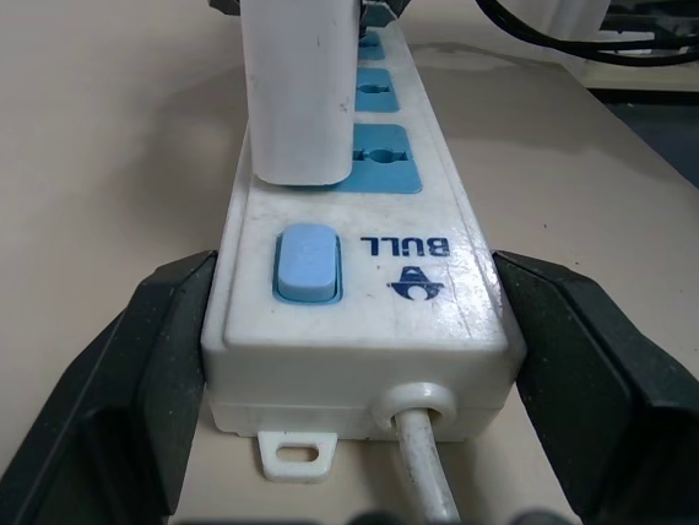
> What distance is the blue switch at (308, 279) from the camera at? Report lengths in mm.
90
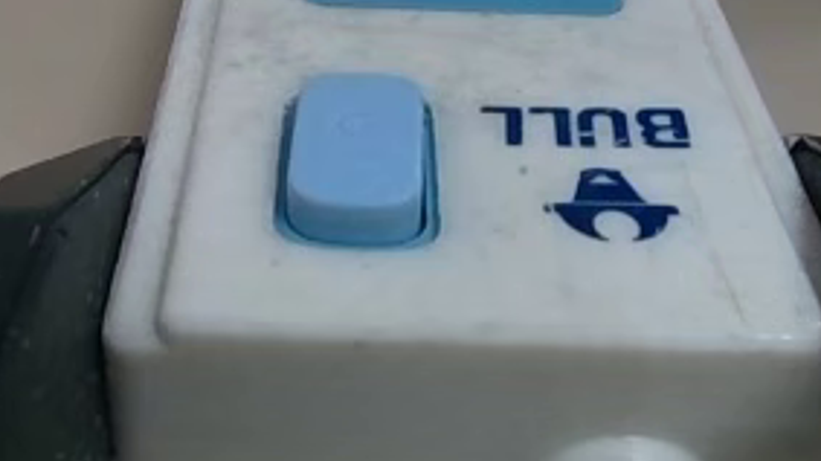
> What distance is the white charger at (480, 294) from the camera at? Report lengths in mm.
84
